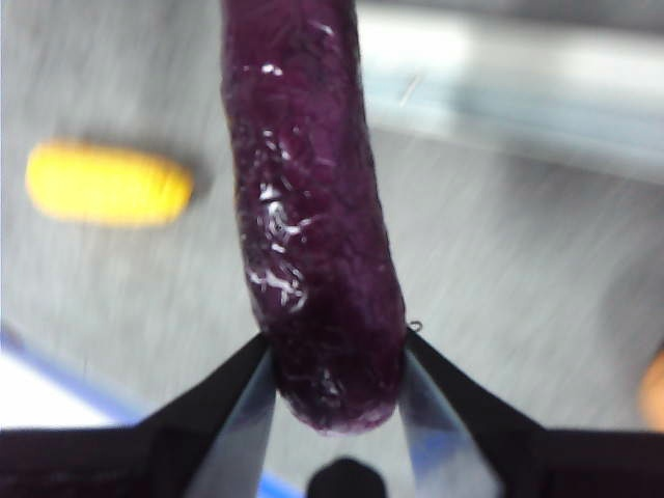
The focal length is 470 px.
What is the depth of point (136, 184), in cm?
28.7
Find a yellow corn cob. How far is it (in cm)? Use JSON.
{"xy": [79, 182], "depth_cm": 30.0}
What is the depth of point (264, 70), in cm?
9.8
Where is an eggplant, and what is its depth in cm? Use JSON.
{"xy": [319, 269], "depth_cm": 10.2}
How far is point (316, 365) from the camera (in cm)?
10.7
